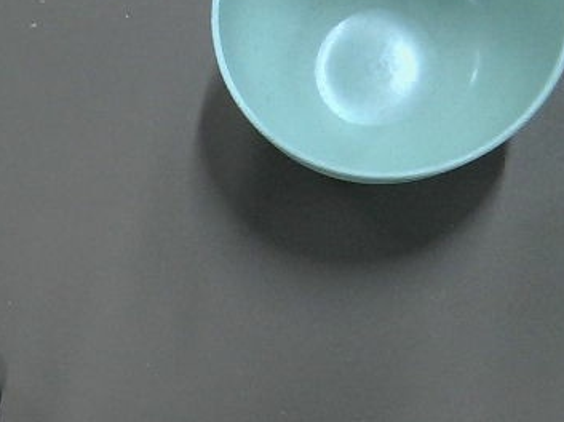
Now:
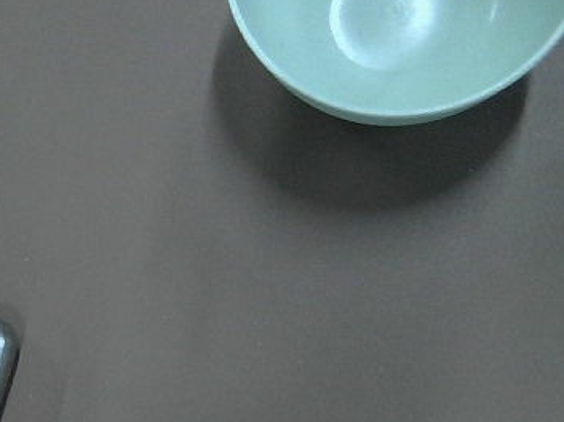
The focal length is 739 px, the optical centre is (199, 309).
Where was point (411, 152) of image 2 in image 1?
[394, 206]
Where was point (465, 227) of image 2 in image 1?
[446, 282]
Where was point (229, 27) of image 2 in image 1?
[215, 77]
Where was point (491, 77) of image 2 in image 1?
[473, 139]
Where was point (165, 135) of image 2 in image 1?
[150, 182]
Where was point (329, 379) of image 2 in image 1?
out of view
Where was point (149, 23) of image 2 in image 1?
[136, 70]
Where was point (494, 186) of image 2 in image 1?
[475, 241]
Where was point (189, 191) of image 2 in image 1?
[174, 238]
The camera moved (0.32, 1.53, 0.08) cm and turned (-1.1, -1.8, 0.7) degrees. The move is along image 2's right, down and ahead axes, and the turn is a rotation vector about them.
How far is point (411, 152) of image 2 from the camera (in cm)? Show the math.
In image 1: (394, 206)
Lens distortion: small
With the camera's turn undone = (394, 206) rotated by (1.1, 1.8, -0.7) degrees = (418, 188)
Disparity in y = 188 - 152 = 36 px
Pixels from centre = 188 - 309 = -121 px
Depth = (focal length × move down - pixels from centre × move ahead) / disparity = (739 × 1.53 - (-121) × 0.08) / 36 = (1130.67 - (-9.68)) / 36 = 1140.35 / 36 = 31.7 cm
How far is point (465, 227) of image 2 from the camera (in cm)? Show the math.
In image 1: (446, 282)
Lens distortion: small
With the camera's turn undone = (446, 282) rotated by (1.1, 1.8, -0.7) degrees = (472, 264)
Disparity in y = 264 - 227 = 37 px
Pixels from centre = 264 - 309 = -45 px
Depth = (focal length × move down - pixels from centre × move ahead) / disparity = (739 × 1.53 - (-45) × 0.08) / 37 = (1130.67 - (-3.6)) / 37 = 1134.27 / 37 = 30.7 cm
